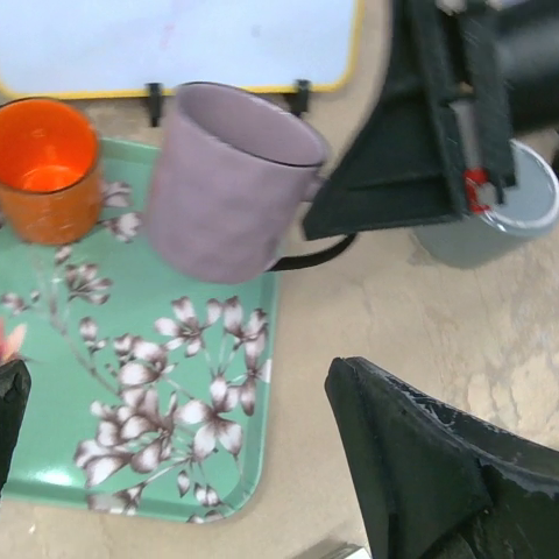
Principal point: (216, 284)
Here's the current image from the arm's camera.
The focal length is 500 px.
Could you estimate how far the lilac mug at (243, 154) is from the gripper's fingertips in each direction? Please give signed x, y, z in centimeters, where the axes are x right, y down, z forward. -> (2.1, -8.5, 8.4)
